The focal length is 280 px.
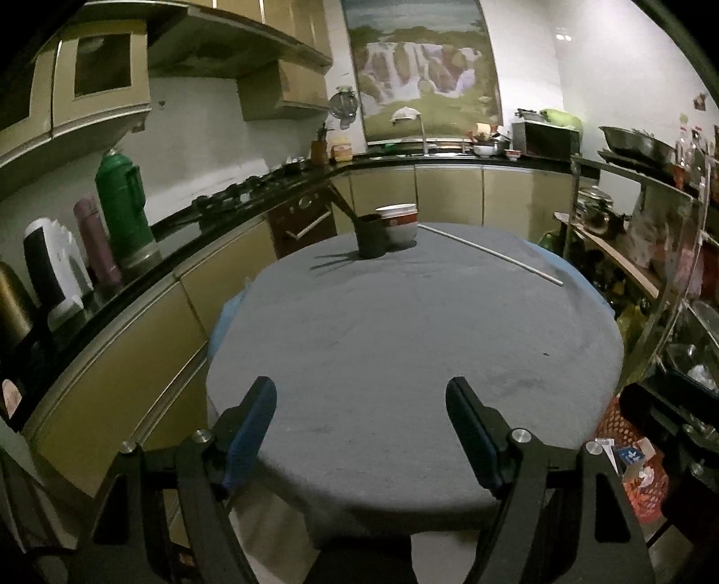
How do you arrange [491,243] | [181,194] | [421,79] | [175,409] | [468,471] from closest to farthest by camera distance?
[468,471], [175,409], [491,243], [181,194], [421,79]

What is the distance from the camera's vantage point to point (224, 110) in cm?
118.5

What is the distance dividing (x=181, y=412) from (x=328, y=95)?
7.813 feet

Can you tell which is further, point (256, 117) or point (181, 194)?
point (256, 117)

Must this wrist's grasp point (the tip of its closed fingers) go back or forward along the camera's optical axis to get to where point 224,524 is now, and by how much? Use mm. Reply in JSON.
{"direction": "back", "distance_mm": 87}

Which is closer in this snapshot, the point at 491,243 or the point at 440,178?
the point at 491,243

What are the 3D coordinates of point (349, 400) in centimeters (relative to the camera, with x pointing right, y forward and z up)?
(-1.3, 35.7, -12.4)

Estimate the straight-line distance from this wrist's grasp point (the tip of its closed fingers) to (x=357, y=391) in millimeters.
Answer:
249

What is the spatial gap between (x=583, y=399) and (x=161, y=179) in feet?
5.121

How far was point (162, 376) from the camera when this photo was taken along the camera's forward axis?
1.697 feet

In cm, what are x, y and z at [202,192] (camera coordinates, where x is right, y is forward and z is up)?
(-82.6, 120.0, 60.7)

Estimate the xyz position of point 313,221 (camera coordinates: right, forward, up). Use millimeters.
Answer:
(-210, 1222, 399)

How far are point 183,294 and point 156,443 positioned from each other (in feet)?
1.249

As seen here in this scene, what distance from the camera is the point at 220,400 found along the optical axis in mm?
374

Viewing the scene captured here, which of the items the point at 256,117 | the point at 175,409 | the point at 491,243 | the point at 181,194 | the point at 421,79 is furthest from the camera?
the point at 421,79

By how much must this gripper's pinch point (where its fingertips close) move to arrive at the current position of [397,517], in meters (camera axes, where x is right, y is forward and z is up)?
(0.041, 0.093, -0.184)

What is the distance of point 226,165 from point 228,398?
147.5 centimetres

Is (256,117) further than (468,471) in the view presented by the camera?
Yes

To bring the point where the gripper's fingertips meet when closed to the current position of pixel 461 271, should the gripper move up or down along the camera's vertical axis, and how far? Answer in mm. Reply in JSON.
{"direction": "up", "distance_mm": 118}

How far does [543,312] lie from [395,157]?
1607 millimetres

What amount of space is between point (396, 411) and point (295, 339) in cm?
23.3

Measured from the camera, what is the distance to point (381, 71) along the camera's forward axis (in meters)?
1.597

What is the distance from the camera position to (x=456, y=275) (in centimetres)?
59.2

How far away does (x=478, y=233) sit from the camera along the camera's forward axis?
0.785 meters

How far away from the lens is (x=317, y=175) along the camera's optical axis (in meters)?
1.308

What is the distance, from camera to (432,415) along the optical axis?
317mm

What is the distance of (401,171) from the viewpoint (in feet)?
5.137
